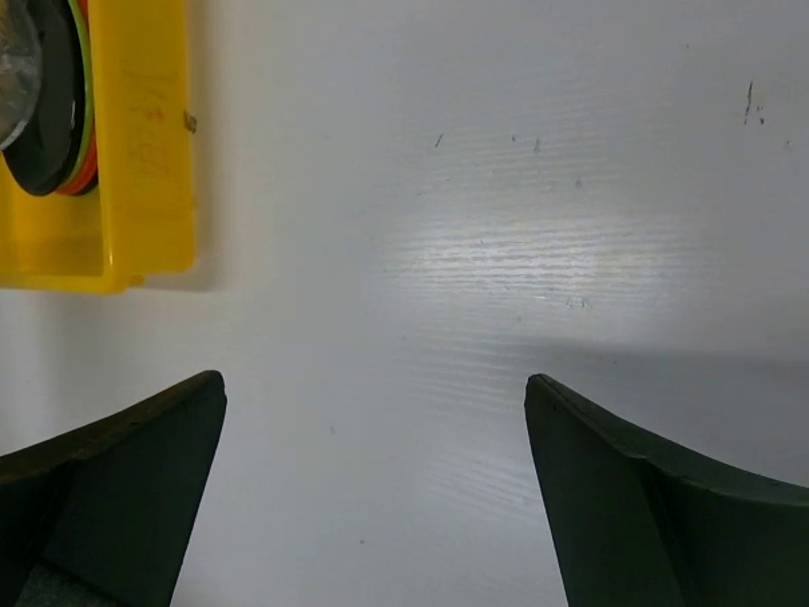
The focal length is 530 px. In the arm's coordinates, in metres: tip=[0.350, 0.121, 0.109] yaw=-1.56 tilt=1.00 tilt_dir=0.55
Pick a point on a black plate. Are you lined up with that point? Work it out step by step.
Black plate: pixel (40, 157)
Spot straight below the gripper: (516, 352)
Error right in the picture ≈ -0.333 m
Error up in the picture ≈ 0.118 m
Picture right, in the arm's axes = (cos(yaw), sin(yaw)) = (cos(-1.56), sin(-1.56)) = (0.011, -1.000)
Picture up, in the arm's axes = (-sin(yaw), cos(yaw)) = (1.000, 0.011)
Move = error right × picture right + error up × picture up = -0.333 × (0.011, -1.000) + 0.118 × (1.000, 0.011) = (0.114, 0.334) m
New position = tip + move = (0.350, 0.121) + (0.114, 0.334) = (0.464, 0.455) m
Distance to move = √(0.114² + 0.334²) = 0.353 m
Lined up (within 0.02 m)? 0.353 ≥ 0.02, so no
